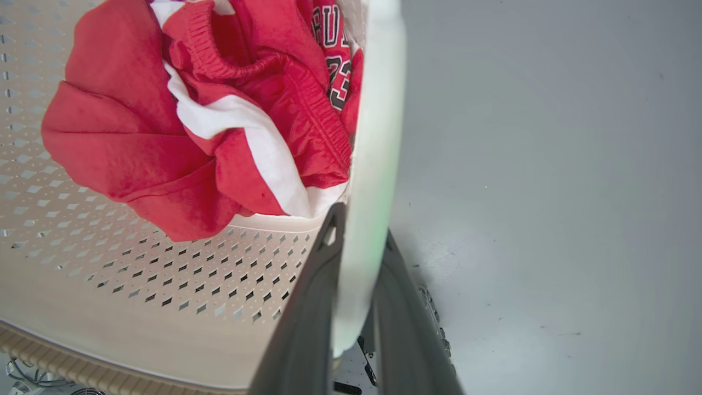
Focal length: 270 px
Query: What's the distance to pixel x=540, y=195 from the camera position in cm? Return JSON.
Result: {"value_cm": 40.1}
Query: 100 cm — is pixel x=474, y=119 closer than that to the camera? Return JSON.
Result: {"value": true}
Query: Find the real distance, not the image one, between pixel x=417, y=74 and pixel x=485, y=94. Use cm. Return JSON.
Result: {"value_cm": 10.4}
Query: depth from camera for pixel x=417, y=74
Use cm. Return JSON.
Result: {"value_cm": 41.0}
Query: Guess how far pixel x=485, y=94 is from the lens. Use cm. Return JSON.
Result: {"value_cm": 39.7}
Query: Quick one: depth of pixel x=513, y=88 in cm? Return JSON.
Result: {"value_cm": 39.0}
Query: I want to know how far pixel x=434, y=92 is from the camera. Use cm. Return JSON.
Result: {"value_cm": 40.9}
